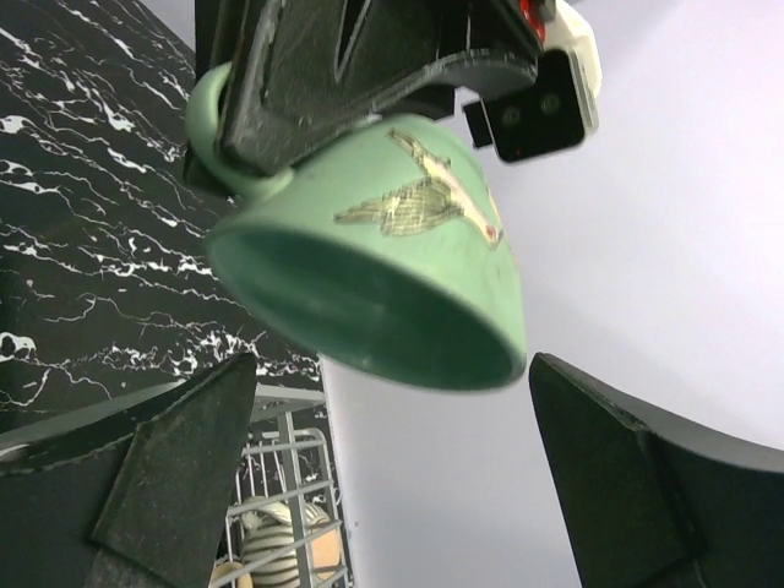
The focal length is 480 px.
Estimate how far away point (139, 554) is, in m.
0.081
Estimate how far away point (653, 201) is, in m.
0.749
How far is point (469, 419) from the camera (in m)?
0.790
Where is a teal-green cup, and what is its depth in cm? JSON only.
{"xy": [369, 251], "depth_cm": 9.7}
